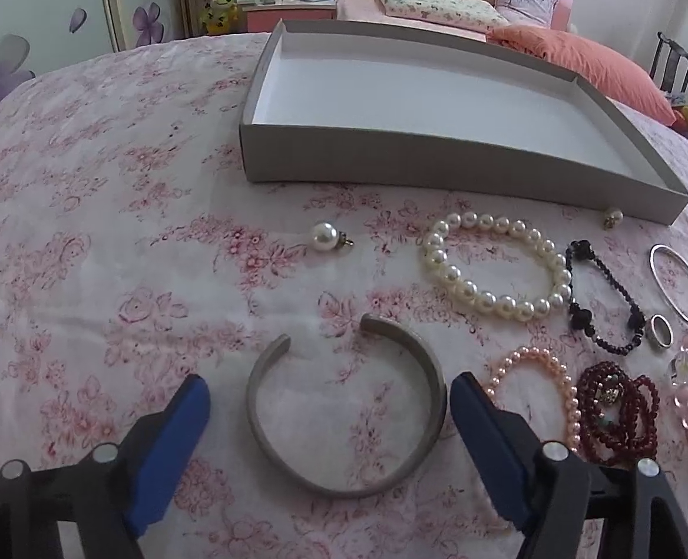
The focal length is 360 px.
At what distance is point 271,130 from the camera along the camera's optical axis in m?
0.152

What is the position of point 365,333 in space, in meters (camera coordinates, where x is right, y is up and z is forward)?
(0.008, -0.020, 0.136)

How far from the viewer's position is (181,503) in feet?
0.304

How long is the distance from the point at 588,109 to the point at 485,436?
1.238ft

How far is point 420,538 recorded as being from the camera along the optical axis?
0.307 feet

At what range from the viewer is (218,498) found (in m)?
0.096

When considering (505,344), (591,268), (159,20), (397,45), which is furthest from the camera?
(159,20)

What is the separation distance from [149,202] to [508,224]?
0.185m

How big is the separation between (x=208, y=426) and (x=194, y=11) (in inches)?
89.16

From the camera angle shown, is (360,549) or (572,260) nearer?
(360,549)

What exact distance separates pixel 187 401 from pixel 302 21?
324mm

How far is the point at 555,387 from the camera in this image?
12.7cm

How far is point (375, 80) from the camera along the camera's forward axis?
260 mm

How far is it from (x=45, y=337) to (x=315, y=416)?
123mm

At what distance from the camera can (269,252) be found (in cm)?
15.4

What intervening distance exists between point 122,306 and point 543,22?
2453mm

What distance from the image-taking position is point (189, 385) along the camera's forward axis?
3.91 inches

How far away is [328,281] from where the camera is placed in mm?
148

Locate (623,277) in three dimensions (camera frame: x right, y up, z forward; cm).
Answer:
(16.6, 0.2, 16.7)

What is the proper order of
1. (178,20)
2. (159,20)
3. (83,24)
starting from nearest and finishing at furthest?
(83,24) → (159,20) → (178,20)

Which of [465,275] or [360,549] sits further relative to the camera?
[465,275]

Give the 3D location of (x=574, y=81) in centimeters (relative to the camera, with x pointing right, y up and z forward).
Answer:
(26.2, 22.4, 30.2)

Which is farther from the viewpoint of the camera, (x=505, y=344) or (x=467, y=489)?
(x=505, y=344)
